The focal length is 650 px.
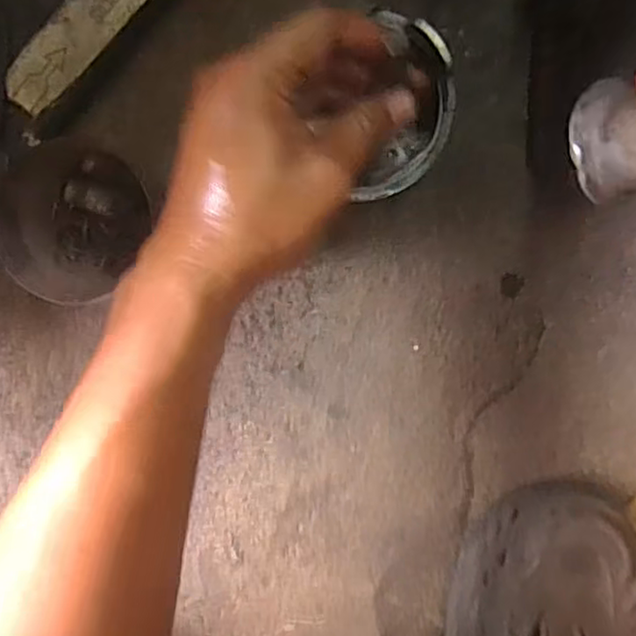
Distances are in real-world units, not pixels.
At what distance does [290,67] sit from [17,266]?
17.0cm

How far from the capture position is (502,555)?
1.341 feet

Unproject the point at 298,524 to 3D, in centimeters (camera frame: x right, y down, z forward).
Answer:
(-1.3, 14.0, 44.6)

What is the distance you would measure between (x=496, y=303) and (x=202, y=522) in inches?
9.65

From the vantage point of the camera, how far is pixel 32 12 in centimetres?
38.7

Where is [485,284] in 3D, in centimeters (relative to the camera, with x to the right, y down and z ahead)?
(10.7, -2.2, 42.2)

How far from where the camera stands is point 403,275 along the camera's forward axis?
42.1 centimetres

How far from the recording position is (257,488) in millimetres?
441

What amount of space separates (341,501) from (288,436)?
5.8 cm

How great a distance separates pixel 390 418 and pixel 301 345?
77mm

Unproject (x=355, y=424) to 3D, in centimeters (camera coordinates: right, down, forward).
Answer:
(2.5, 7.0, 43.6)

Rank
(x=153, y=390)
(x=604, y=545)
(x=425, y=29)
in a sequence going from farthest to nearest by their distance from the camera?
(x=604, y=545), (x=425, y=29), (x=153, y=390)

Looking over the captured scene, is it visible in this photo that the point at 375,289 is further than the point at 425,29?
Yes

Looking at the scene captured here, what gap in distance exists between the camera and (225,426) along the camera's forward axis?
1.427 feet

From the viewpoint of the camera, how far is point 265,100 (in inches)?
9.68

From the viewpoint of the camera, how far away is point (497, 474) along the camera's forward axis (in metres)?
0.444

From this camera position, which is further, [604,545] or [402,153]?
[604,545]

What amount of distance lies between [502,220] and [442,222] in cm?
3.7

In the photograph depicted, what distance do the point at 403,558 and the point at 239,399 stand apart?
15.7 cm

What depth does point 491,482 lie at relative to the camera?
44.5cm

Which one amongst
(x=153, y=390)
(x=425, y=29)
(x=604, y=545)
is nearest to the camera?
(x=153, y=390)

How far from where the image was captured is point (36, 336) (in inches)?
16.73

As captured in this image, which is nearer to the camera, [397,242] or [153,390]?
[153,390]
